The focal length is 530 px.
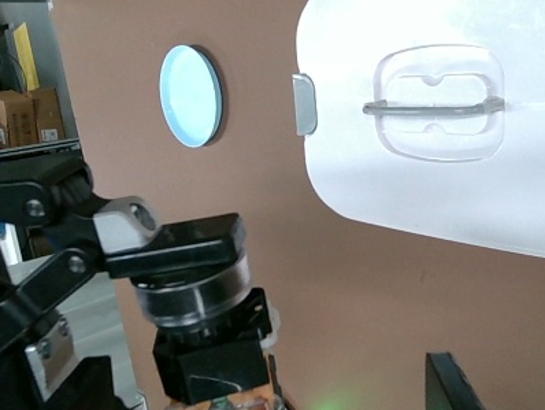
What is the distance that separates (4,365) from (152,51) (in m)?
0.969

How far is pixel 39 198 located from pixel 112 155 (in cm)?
121.6

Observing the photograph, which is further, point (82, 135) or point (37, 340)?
point (82, 135)

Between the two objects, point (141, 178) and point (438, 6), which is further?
point (141, 178)

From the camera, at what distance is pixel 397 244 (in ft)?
2.291

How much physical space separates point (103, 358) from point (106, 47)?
118.3 centimetres

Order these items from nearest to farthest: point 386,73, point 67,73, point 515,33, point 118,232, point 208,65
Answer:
point 118,232
point 515,33
point 386,73
point 208,65
point 67,73

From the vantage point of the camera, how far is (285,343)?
3.107ft

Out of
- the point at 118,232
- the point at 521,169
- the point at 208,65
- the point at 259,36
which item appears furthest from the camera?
the point at 208,65

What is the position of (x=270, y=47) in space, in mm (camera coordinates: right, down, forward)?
(-3, -240, 793)

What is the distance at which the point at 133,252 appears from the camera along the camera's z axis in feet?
0.517

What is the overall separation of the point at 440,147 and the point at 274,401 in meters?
0.323

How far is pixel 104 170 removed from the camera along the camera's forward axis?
1.370m

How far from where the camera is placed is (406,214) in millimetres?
489

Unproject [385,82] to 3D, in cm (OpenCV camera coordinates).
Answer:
(10.2, -11.0, 46.6)

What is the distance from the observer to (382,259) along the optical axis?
2.376 feet

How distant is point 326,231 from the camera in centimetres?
79.8

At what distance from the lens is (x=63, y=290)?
16.0cm

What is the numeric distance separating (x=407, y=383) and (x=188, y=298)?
66.7cm

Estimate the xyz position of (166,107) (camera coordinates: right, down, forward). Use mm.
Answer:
(-203, -188, 1022)

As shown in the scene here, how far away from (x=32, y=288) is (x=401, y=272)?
60.0cm

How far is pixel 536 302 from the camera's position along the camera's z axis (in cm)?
57.0

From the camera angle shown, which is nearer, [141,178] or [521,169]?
[521,169]
